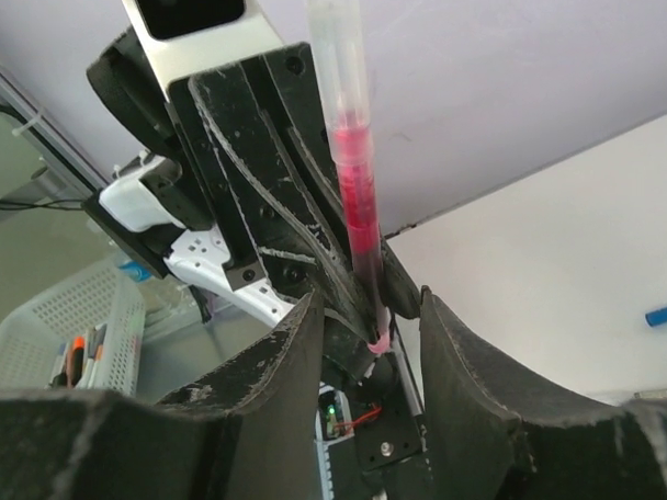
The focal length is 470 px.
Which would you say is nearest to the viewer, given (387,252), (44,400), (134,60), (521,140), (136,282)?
(44,400)

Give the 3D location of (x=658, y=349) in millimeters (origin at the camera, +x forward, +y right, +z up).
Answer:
(453, 333, -102)

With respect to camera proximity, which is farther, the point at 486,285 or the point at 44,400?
the point at 486,285

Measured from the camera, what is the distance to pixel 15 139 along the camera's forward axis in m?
0.626

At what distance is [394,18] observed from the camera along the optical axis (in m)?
0.605

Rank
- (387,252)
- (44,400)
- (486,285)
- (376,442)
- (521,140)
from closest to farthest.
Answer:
(44,400)
(387,252)
(376,442)
(486,285)
(521,140)

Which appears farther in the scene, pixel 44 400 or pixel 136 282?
pixel 136 282

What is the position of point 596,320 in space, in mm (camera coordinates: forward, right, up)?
(504, 295, -80)

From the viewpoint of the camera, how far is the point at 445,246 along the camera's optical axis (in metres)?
0.687

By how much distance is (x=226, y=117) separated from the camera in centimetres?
18.5

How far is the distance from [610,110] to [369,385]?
1.924 feet

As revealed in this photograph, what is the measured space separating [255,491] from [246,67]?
0.166 metres

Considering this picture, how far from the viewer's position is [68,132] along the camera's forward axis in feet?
2.123

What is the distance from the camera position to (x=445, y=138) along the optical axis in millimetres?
722

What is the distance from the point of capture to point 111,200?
19.55 inches

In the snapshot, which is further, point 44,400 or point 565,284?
point 565,284

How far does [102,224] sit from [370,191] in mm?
471

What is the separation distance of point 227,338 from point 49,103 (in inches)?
15.69

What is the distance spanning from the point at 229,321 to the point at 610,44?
2.360 ft

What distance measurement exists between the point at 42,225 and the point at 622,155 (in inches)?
36.05

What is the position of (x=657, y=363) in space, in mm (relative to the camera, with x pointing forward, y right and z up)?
(444, 326, -114)

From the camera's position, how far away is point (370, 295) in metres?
0.162

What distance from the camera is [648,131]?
66.1cm
